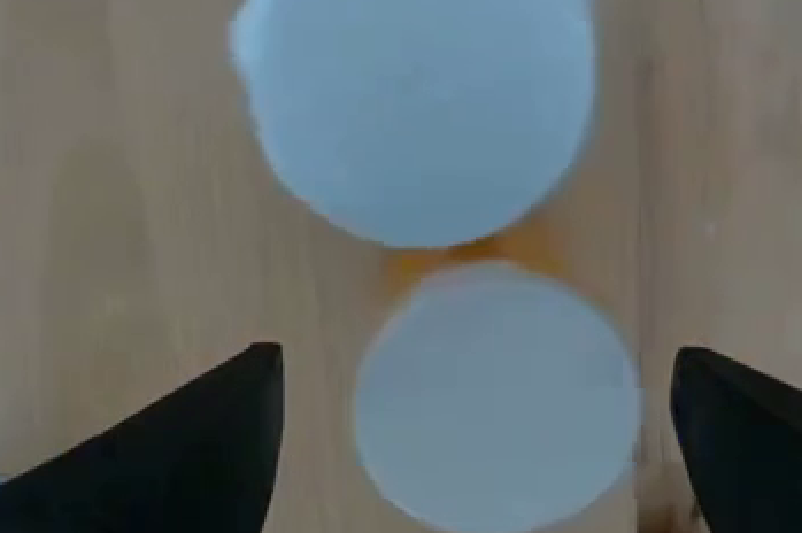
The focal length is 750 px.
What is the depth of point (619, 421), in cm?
11.5
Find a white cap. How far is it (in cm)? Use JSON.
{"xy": [412, 28], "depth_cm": 8.0}
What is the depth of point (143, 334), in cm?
18.3
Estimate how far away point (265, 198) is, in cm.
17.2
